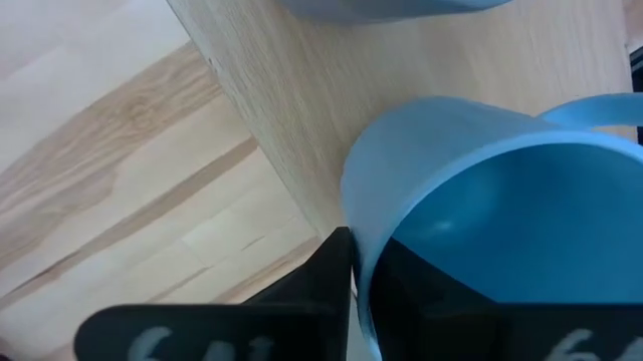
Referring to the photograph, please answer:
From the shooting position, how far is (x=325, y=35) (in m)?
0.145

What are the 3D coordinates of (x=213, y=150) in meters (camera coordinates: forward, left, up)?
(0.288, 0.099, 0.029)

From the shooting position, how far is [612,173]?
0.098 metres

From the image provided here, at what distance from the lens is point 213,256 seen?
1.061ft

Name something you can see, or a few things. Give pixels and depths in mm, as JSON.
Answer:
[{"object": "bright light blue mug", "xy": [482, 201], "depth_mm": 151}]

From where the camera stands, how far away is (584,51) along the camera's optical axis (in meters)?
0.166

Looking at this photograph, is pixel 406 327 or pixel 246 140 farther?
pixel 246 140

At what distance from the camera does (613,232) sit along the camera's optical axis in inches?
4.23

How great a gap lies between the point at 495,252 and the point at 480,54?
0.312 feet

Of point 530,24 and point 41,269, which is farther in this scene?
point 41,269

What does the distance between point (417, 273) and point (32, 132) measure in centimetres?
31.7

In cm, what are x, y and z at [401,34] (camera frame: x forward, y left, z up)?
(14.8, -3.5, 6.8)

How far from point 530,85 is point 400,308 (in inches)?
6.21

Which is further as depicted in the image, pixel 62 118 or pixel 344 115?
pixel 62 118

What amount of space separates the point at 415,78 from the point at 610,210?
9.3 centimetres

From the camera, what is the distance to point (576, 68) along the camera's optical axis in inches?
6.65

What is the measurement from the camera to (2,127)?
0.820 feet

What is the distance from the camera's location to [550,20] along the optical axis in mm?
157
